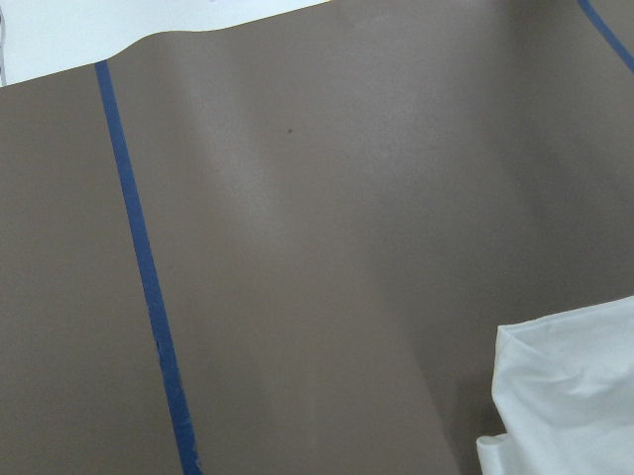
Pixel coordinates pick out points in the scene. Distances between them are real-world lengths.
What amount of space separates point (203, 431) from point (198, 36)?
302 millimetres

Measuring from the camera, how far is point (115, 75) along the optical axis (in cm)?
36.1

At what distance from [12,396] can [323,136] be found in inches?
10.12

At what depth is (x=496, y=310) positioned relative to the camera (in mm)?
285

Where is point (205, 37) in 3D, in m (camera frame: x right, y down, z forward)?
(-0.092, -0.167, 0.377)

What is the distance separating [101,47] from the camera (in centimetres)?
51.4

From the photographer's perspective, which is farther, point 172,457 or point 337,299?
point 337,299

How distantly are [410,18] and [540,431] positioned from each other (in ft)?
1.06

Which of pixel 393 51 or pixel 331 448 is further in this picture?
pixel 393 51

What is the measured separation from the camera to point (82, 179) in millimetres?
324

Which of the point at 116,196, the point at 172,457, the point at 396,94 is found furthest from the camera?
the point at 396,94

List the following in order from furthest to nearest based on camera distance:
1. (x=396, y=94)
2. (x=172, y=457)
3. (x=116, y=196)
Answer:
(x=396, y=94), (x=116, y=196), (x=172, y=457)

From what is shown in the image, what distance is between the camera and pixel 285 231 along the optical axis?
12.11 inches

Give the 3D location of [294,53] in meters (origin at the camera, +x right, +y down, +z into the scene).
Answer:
(-0.018, -0.150, 0.371)

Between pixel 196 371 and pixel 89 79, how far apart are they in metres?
0.25

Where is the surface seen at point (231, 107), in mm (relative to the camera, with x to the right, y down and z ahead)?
(-65, -101, 349)

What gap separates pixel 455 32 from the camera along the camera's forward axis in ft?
1.25

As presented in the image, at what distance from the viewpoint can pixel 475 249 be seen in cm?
30.2

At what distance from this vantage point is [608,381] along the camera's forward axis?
10.34 inches

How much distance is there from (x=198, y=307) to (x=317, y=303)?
0.07 meters

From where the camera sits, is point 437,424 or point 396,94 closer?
point 437,424

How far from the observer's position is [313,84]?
14.11 inches

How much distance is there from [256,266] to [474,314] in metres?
0.14
